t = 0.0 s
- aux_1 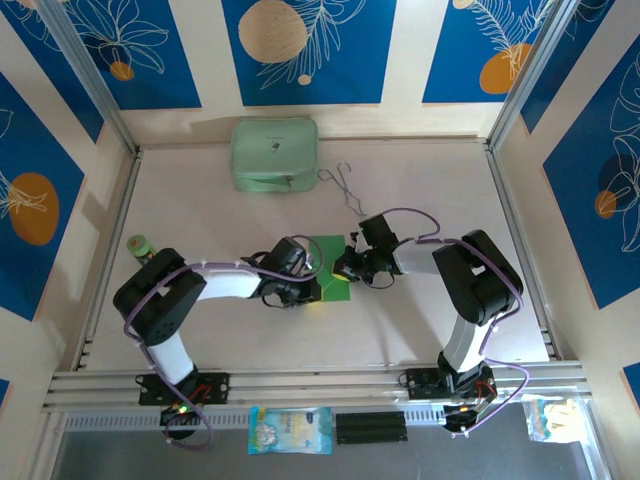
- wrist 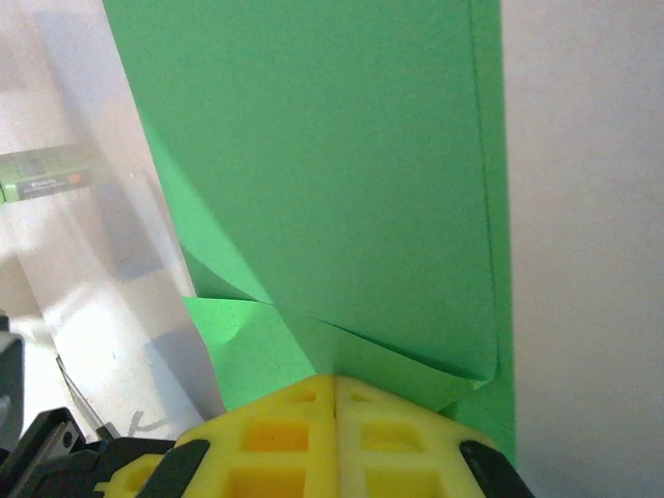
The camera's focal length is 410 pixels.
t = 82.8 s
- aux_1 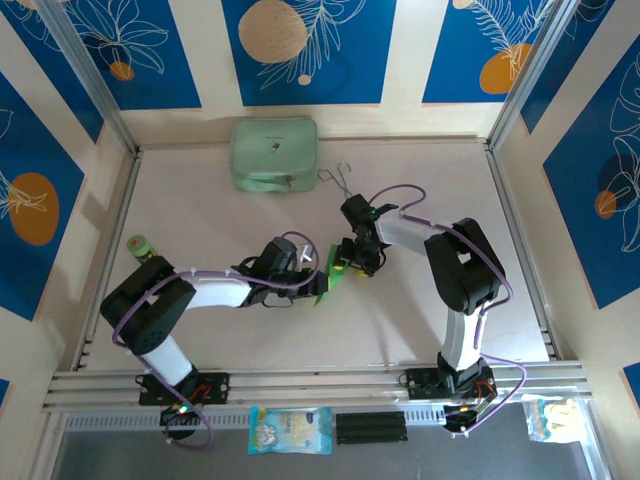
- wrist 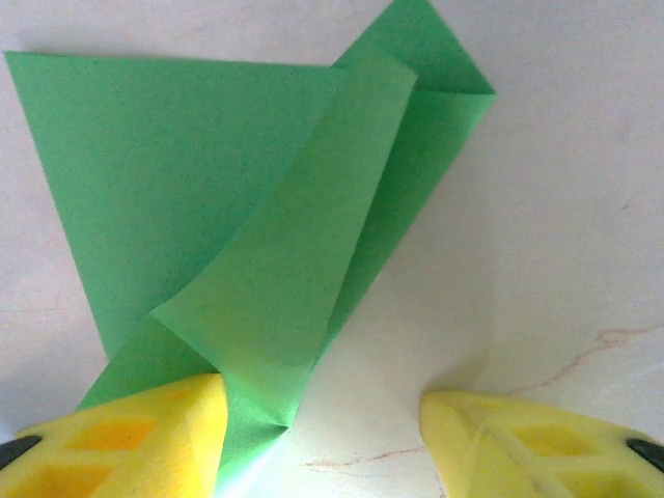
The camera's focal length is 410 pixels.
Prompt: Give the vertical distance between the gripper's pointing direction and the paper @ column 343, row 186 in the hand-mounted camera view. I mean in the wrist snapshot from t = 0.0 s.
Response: Up: 1.9 inches.

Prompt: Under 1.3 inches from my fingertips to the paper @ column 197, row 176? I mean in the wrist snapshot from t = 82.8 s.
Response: No.

